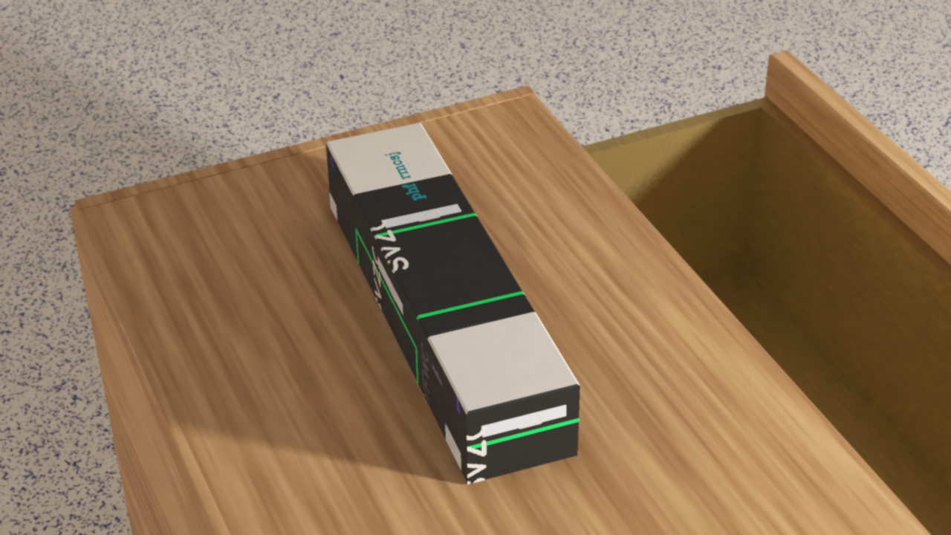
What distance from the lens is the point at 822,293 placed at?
923 mm

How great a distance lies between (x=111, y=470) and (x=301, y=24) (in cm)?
56.2

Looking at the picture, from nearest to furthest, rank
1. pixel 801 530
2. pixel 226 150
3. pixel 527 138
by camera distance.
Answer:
pixel 801 530
pixel 527 138
pixel 226 150

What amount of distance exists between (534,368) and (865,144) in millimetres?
287

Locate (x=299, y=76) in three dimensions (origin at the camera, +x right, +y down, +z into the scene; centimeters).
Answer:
(-14.9, -16.2, 146.5)

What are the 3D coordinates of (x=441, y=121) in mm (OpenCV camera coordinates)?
(-17, -72, 857)

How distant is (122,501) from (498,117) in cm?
38.4

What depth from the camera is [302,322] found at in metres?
0.74

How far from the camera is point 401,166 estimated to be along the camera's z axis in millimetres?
761

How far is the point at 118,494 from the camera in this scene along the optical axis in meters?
1.08

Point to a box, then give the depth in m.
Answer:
(453,305), 0.684 m

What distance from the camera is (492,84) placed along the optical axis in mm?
1451

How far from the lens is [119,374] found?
0.79m

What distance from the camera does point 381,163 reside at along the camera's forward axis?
0.76 m

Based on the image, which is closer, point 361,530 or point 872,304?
point 361,530

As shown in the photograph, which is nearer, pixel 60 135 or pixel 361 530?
pixel 361 530

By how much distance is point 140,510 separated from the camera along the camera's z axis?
0.87 metres

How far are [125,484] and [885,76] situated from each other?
814mm
